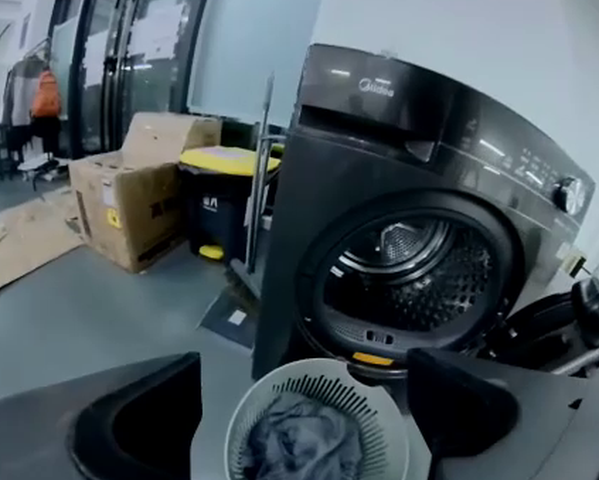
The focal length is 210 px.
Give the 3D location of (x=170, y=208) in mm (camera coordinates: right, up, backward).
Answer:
(-666, 166, -1012)

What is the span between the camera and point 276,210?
0.349m

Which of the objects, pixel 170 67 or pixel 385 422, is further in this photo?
pixel 170 67

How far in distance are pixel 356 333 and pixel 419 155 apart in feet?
1.347

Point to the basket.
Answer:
[394,415]

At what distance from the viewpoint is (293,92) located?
3.986 feet

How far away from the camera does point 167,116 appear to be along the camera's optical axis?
99.0 centimetres

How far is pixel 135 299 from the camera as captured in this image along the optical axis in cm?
76.8

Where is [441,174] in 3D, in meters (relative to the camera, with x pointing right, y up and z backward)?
(0.196, 0.093, -0.261)

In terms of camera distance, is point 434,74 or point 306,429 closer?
point 434,74

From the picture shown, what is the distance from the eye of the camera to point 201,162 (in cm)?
84.3

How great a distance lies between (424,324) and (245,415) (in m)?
0.518

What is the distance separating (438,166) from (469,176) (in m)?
0.050

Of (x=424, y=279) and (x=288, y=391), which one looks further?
(x=424, y=279)

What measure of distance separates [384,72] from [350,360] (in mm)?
580

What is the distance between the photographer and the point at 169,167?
3.000 feet

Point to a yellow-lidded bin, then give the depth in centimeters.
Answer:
(218,194), 90.6 centimeters

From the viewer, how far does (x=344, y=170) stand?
0.294m

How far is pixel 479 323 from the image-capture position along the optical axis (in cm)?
37.7
